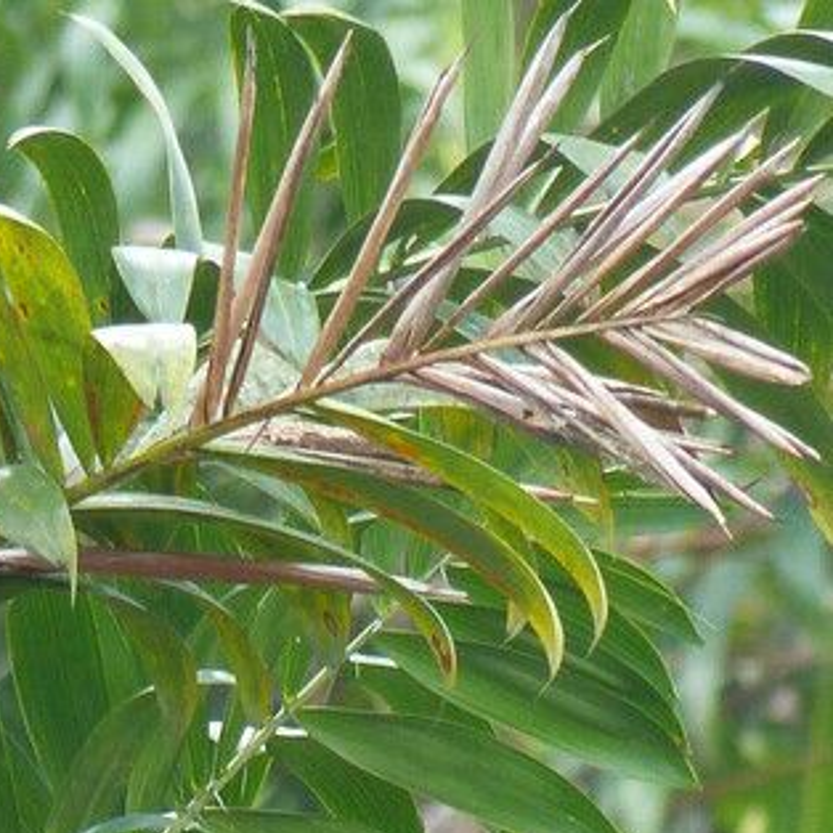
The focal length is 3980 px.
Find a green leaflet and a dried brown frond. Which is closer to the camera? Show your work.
Green leaflet: at (476, 781), depth ≈ 253.5 cm
Dried brown frond: at (579, 295), depth ≈ 212.2 cm
Depths: 212.2 < 253.5
Closer to the camera: dried brown frond
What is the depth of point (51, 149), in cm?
246.4
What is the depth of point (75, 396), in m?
2.287
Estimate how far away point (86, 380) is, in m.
2.266
